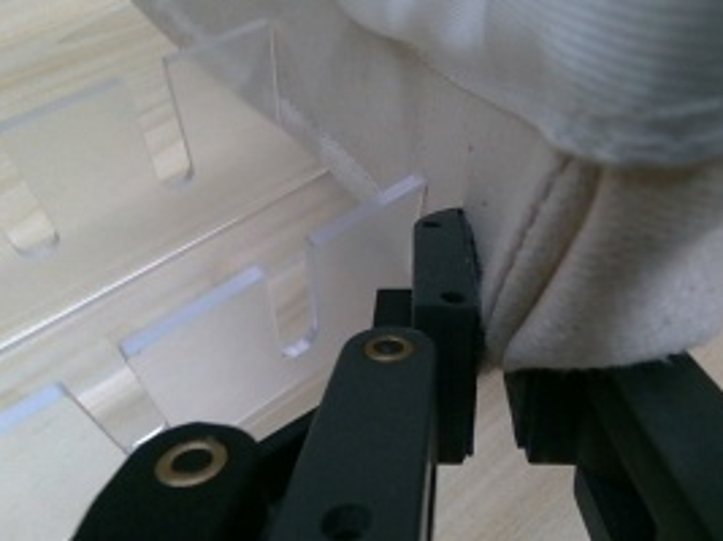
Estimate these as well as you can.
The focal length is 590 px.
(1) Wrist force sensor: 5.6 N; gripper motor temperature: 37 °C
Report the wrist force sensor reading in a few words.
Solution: 5.6 N
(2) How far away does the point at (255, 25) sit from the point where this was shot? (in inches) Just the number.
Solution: 6.1
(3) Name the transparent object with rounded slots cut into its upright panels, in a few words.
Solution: A clear plastic slotted rack
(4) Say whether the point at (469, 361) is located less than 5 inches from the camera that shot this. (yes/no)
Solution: yes
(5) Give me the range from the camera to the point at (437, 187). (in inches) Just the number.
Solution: 4.5
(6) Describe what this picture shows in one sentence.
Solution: A black robot gripper is next to pale, off-white fabric, with a clear plastic rack with slots beside it on a light wood-grain surface.
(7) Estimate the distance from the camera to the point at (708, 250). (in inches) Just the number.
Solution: 2.4
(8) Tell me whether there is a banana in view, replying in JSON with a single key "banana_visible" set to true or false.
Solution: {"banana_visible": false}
